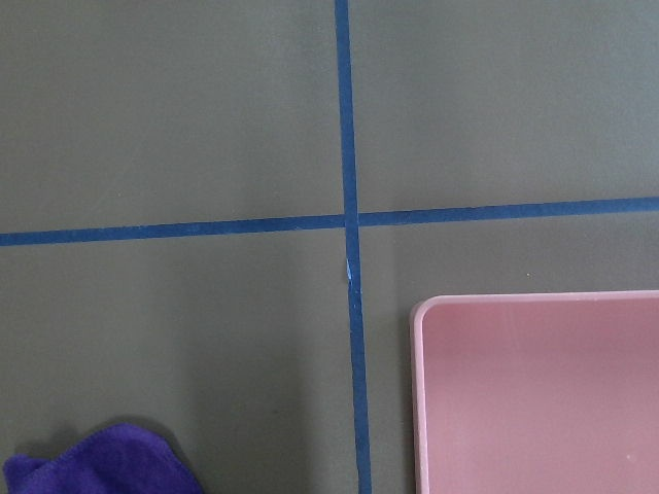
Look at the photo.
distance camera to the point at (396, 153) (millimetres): 361
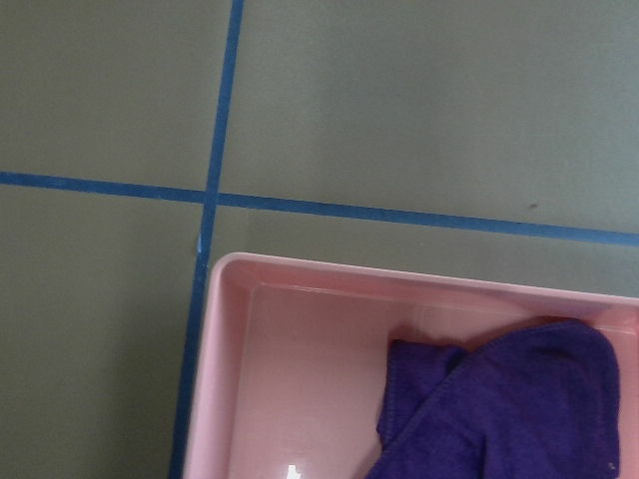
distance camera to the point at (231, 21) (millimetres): 396
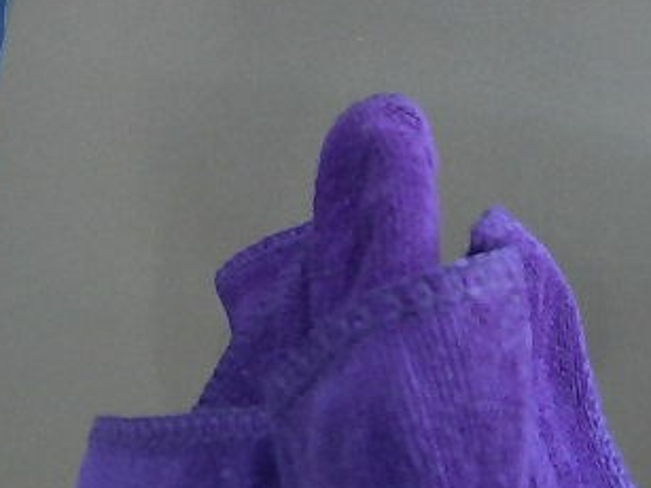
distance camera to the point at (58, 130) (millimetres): 360
